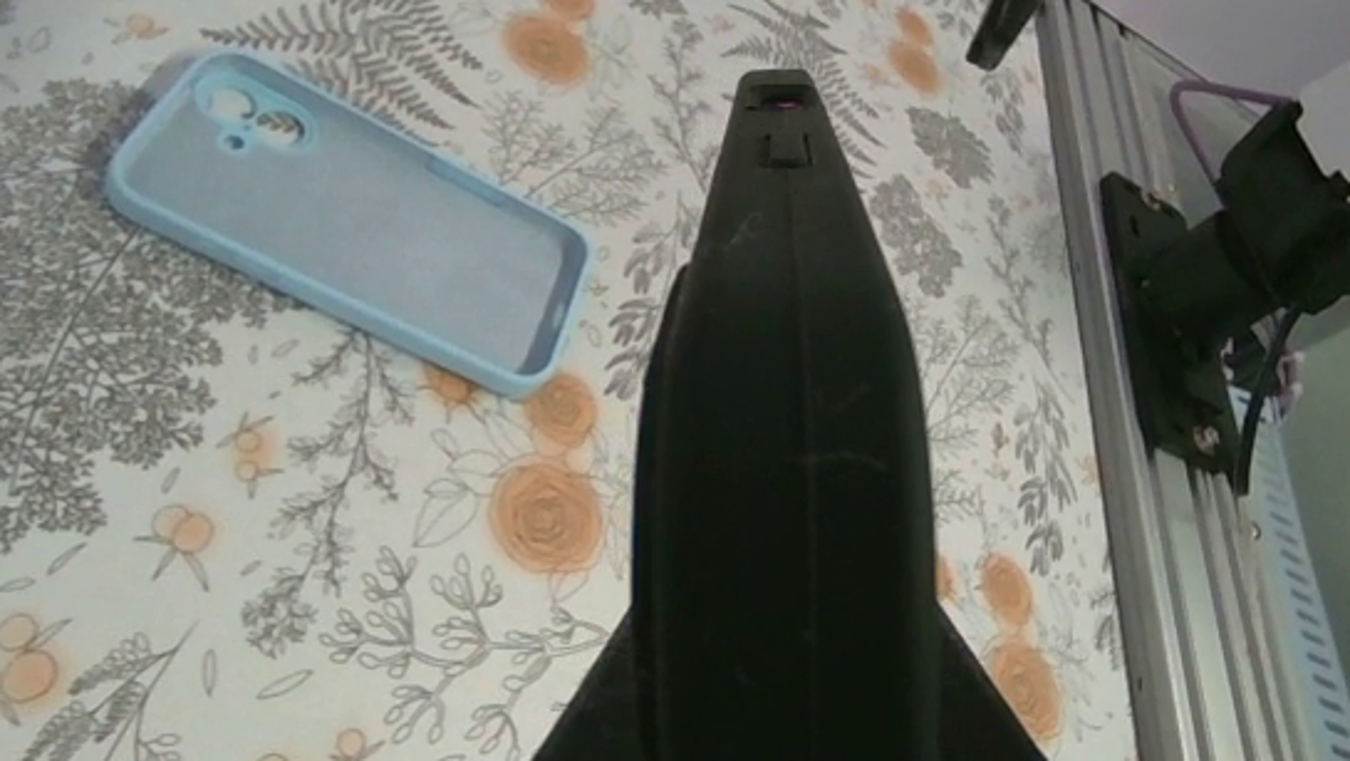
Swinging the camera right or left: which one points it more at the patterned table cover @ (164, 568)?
left
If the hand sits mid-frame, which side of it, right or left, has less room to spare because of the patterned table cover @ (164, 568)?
left
